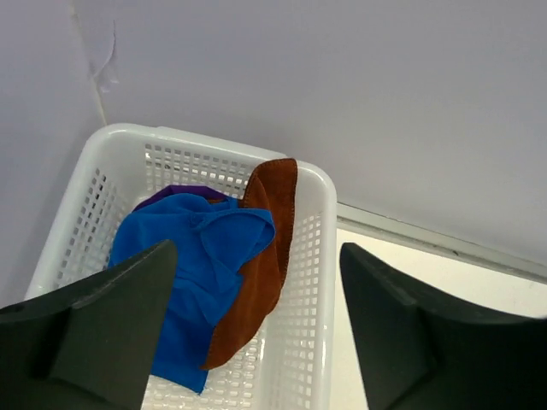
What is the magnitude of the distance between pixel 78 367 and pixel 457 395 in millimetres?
79

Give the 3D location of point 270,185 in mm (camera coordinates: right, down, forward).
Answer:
(-2, -28, 400)

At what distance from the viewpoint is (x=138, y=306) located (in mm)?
107

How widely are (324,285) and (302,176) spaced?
0.443ft

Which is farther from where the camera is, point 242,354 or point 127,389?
point 242,354

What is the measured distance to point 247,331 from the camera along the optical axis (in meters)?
0.369

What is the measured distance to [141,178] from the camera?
15.56 inches

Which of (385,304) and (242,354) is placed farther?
(242,354)

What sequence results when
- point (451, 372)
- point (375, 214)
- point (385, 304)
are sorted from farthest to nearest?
point (375, 214)
point (385, 304)
point (451, 372)

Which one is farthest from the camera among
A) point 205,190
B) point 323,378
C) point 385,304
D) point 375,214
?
point 375,214

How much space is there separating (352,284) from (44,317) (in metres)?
0.099

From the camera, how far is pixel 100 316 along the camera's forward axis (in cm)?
8.2

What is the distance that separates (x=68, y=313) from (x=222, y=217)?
11.41 inches

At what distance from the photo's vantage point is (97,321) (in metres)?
0.081

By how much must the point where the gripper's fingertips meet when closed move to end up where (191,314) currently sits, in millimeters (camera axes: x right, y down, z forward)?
(-80, 93, 201)

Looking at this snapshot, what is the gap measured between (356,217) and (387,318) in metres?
0.436

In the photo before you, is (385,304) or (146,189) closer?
(385,304)

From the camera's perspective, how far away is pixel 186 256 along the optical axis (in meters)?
0.357

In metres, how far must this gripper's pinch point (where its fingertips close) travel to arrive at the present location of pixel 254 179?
0.251

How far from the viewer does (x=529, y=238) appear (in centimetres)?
51.3

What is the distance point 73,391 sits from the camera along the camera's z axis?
0.239 ft

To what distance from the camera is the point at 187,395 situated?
37.1 centimetres

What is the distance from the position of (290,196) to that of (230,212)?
8.5 centimetres

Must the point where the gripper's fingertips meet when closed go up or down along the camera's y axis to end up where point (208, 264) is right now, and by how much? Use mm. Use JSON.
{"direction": "down", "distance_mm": 42}

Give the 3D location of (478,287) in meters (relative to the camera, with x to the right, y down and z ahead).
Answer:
(0.347, 0.132, 0.559)

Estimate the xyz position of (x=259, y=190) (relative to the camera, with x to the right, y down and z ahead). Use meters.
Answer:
(-0.015, -0.021, 0.394)

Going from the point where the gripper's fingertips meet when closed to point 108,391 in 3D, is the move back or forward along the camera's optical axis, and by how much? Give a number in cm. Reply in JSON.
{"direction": "back", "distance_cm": 6.2}
